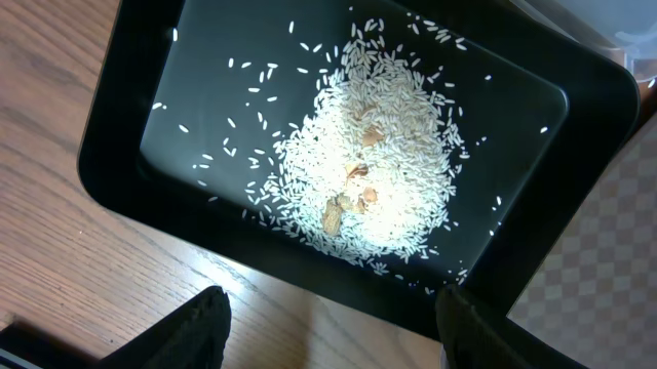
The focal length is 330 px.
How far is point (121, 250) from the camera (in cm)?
24.5
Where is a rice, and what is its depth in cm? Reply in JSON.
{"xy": [380, 174], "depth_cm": 22.5}
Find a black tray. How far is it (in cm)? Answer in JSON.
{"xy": [104, 145], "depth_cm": 19.7}
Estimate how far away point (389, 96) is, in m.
0.214
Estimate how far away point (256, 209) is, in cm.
23.4
